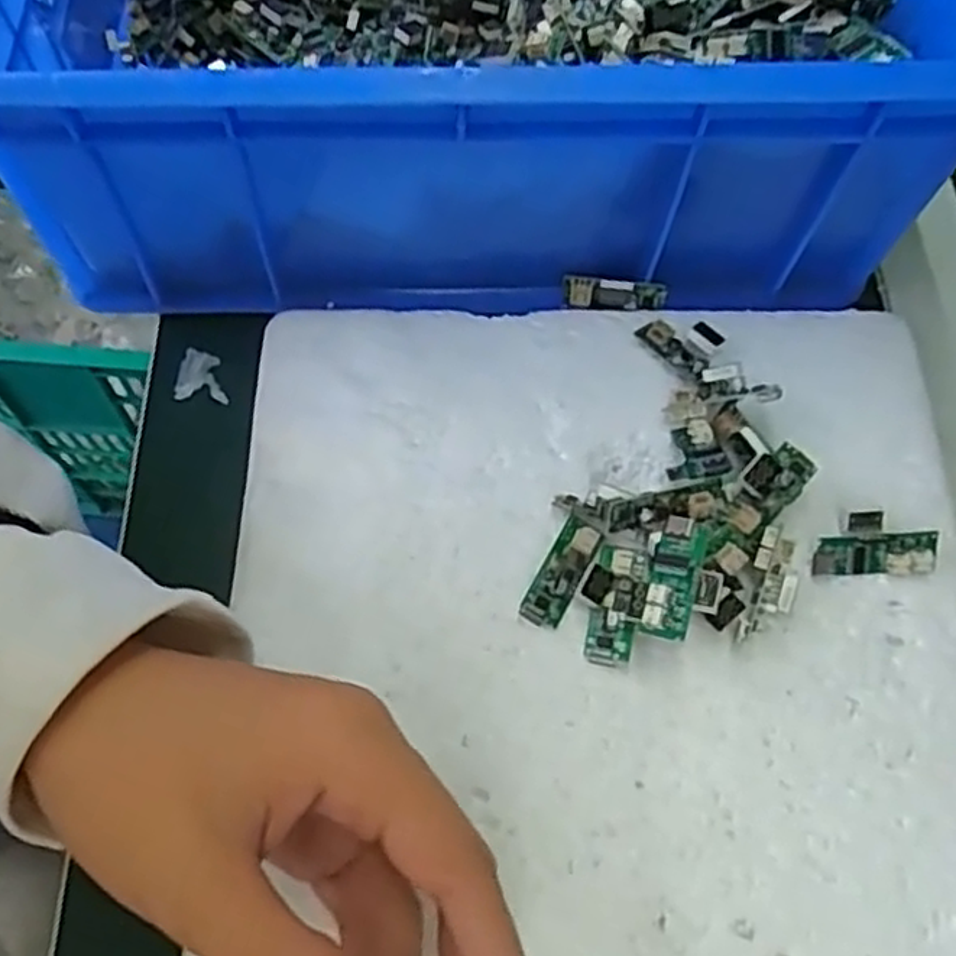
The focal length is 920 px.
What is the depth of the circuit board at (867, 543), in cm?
30.5
